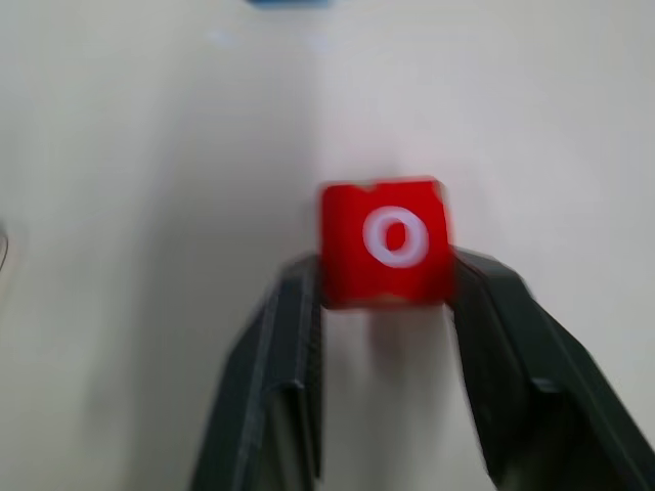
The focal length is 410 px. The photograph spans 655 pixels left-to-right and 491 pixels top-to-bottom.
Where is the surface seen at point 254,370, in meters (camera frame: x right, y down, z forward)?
(-0.011, 0.020, 0.063)

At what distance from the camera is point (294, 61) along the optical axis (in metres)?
0.135

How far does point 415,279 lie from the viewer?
9.2cm

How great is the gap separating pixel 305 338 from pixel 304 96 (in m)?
0.090

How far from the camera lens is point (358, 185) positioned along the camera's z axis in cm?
10.4

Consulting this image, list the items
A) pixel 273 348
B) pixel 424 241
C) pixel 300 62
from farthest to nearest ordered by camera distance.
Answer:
pixel 300 62
pixel 424 241
pixel 273 348

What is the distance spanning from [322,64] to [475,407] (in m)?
0.112

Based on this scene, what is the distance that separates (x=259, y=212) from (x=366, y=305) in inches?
1.71

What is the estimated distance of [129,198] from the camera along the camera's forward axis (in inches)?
4.77

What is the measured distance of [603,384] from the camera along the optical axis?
61 mm

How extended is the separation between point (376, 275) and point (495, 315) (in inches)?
1.16

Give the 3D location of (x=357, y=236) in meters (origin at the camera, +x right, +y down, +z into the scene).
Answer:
(0.008, -0.002, 0.095)

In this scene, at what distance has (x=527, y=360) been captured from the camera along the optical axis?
0.062 meters

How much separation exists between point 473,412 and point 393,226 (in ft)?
0.141

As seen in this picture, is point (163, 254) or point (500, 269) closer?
point (500, 269)

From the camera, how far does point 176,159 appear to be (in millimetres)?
125

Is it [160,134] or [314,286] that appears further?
[160,134]

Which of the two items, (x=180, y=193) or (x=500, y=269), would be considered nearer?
(x=500, y=269)

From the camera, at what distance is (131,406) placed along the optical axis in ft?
0.334

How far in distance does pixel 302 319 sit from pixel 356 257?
2.8 centimetres

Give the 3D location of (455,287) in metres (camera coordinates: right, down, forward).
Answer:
(0.030, 0.010, 0.090)

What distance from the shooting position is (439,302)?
0.093 metres

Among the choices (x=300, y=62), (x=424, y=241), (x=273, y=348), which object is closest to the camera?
(x=273, y=348)
